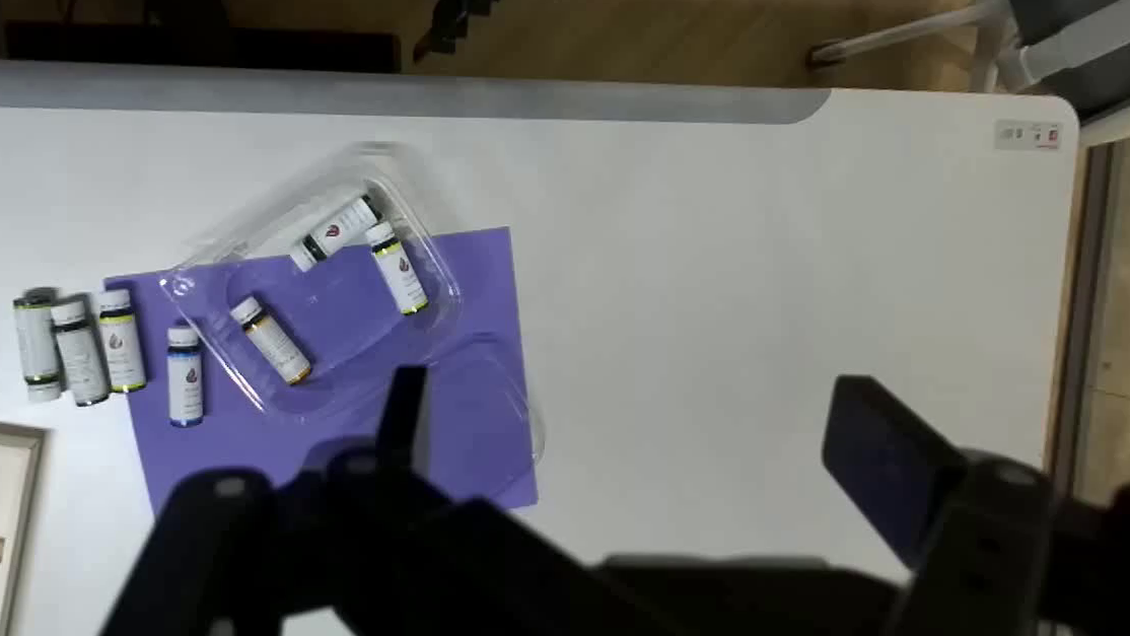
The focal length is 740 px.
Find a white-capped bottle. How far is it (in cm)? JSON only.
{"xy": [274, 343], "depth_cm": 59.3}
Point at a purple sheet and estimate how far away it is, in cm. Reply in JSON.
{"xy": [482, 449], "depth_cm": 67.6}
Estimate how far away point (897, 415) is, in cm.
13.5
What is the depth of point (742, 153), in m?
0.705
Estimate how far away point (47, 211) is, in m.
0.562
